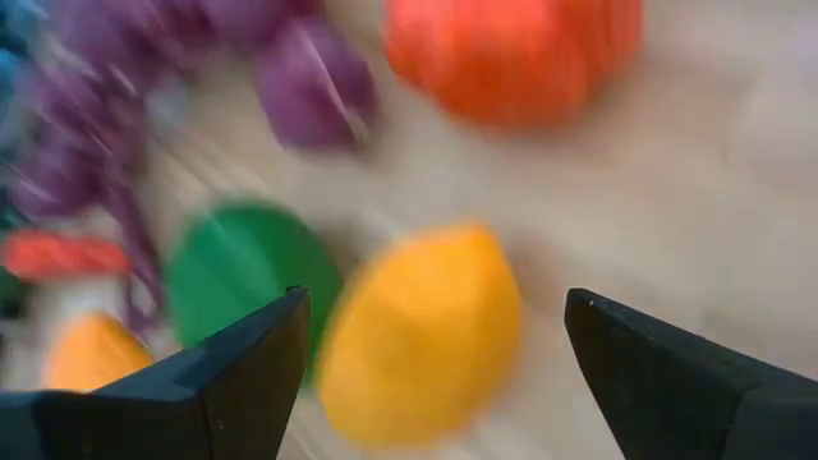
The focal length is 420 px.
From the tips of the fingers, how far forward along the approach axis is the orange-red carrot? Answer in a sentence. The remaining forward travel before the fingers are even with the orange-red carrot is 0.190 m.
Estimate depth: the green fruit located at column 251, row 253. Answer in a sentence. The picture puts the green fruit located at column 251, row 253 at a depth of 0.146 m.
which way to nudge the arm for the green fruit located at column 251, row 253, left or right
Answer in a sentence. The side of the gripper that the green fruit located at column 251, row 253 is on is the left.
Is the orange-red carrot left or right of the robot hand? Answer in a sentence. From the hand's current position, the orange-red carrot is to the left.
